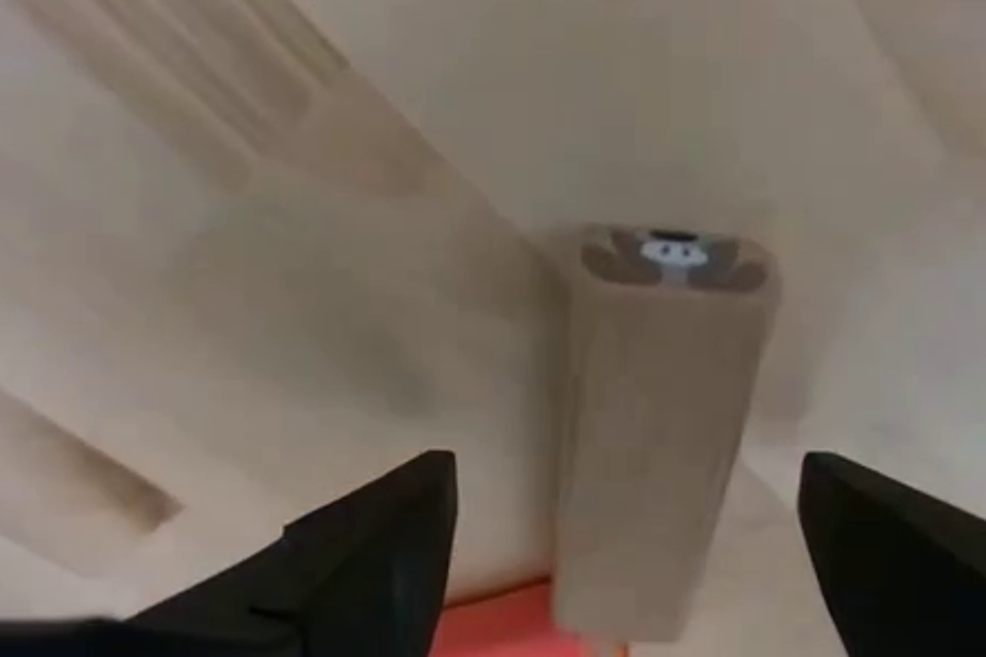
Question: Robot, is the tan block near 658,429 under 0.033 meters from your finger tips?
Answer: Yes

